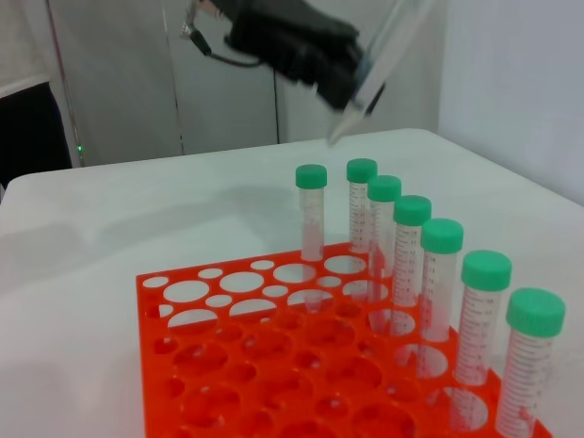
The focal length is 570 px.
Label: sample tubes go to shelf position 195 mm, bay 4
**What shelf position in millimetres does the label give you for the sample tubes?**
The label gives a shelf position of 195 mm.

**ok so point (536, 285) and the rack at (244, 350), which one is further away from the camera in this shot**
point (536, 285)

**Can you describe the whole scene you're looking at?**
A red rack full of round holes sits on a white table, with several clear, green-capped tubes standing in it along the far and right sides. A blurry dark and pale shape reaches in from the top of the view. Behind the table there are pale panels or walls, and something dark is at the left edge.

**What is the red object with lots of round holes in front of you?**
A tube rack

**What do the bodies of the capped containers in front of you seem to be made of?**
They seem to be made of clear plastic.

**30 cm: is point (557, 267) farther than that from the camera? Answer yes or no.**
yes

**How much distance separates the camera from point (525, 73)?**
roughly 71.3 cm

